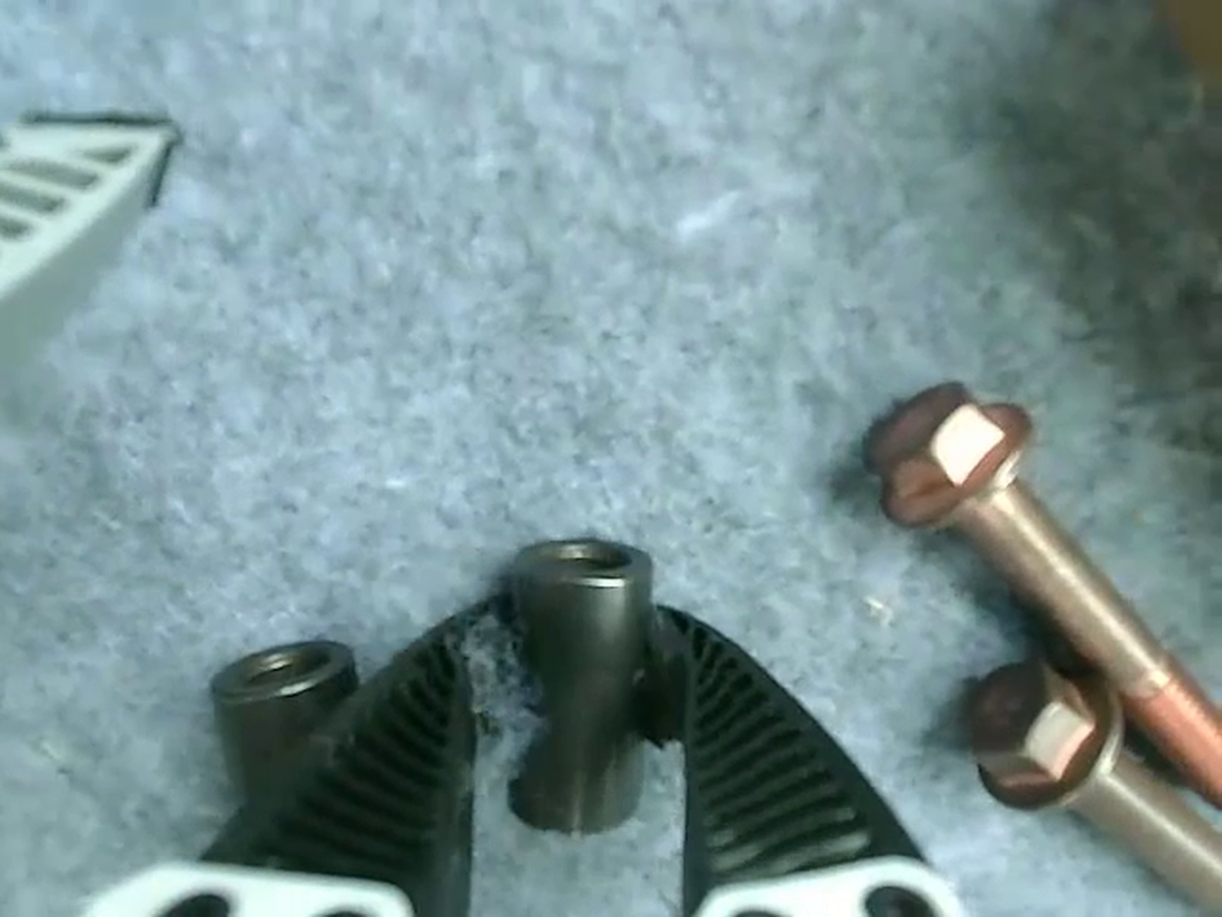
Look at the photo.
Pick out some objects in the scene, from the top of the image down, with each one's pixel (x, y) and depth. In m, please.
1. white plastic part: [71, 190]; 0.075 m
2. copper hex bolt: [946, 457]; 0.100 m
3. copper hex bolt: [1041, 738]; 0.107 m

